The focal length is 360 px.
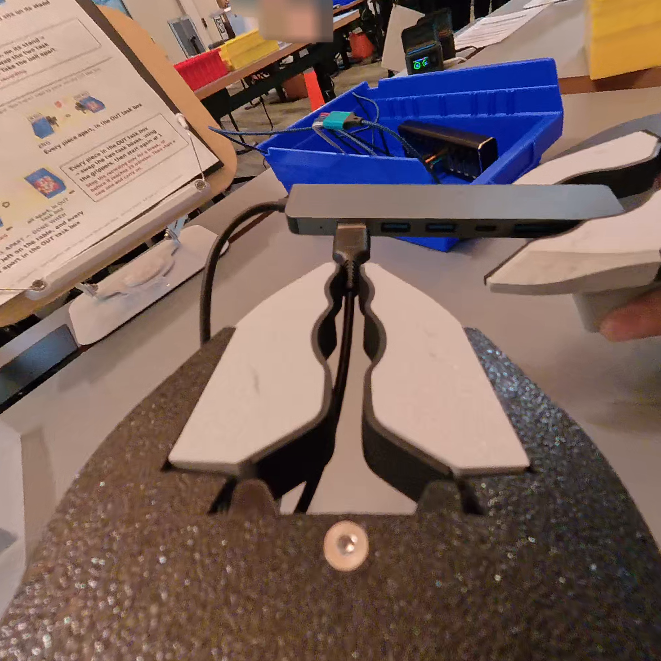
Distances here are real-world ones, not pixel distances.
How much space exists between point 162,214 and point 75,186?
0.08m

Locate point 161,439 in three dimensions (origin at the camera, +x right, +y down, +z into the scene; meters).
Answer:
(-0.031, 0.019, 0.071)

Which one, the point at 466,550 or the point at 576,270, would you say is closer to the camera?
the point at 466,550

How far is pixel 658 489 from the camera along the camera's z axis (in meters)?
0.17

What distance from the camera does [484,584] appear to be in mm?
48

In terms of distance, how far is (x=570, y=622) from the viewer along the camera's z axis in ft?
0.15

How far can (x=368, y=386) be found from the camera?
7.9 centimetres

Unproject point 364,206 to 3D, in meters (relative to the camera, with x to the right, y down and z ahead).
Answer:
(0.015, -0.054, 0.149)

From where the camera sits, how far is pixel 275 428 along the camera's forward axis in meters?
0.07

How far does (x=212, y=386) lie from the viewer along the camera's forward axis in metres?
0.08

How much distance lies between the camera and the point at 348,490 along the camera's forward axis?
232 mm

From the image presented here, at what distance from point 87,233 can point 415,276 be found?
1.110 feet

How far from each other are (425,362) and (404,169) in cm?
25.5

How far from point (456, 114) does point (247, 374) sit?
0.49 meters

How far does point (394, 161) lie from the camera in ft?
0.96

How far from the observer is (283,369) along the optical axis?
8.3 centimetres

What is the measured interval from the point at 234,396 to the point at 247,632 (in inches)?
1.57

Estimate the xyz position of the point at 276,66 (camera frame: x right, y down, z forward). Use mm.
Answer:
(-280, -1384, 1782)

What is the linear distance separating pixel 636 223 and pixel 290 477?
0.478 feet

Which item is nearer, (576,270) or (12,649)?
(12,649)
